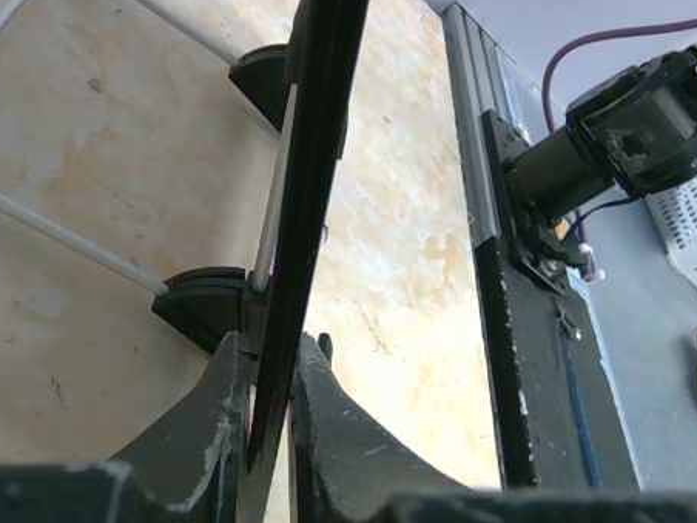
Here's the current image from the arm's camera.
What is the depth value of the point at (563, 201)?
21.5 inches
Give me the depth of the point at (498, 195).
21.4 inches
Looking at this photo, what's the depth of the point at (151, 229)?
10.0 inches
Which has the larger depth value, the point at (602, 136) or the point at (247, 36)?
the point at (602, 136)
